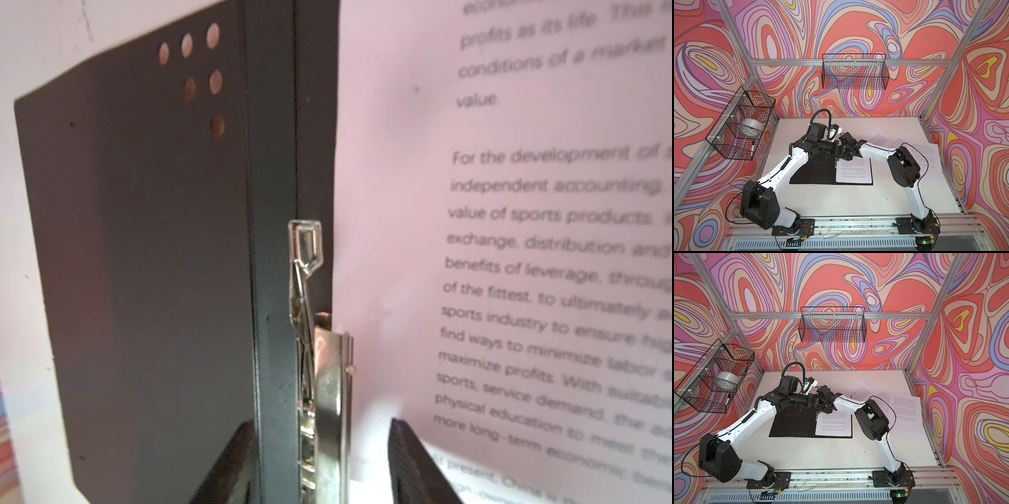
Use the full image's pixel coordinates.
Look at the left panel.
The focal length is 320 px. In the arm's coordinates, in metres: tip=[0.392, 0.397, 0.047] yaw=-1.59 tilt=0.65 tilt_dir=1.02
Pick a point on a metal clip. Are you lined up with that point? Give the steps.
Metal clip: pixel (313, 349)
Where the gripper would land, going straight down: (354, 398)
Gap right in the image ≈ -0.016 m
Gap up in the image ≈ 0.015 m
Image right, in the arm's axes = (cos(yaw), sin(yaw)) = (cos(-1.59), sin(-1.59)) = (-0.019, -1.000)
Image up, in the arm's axes = (-sin(yaw), cos(yaw)) = (1.000, -0.019)
Move = gap right * image right + gap up * image up = -0.016 * (-0.019, -1.000) + 0.015 * (1.000, -0.019) = (0.015, 0.016) m
Target = tip + move = (0.392, 0.397) + (0.015, 0.016) = (0.407, 0.413) m
Length of the move = sqrt(0.015^2 + 0.016^2) = 0.022 m
Lined up (within 0.02 m)? 0.022 >= 0.02, so no
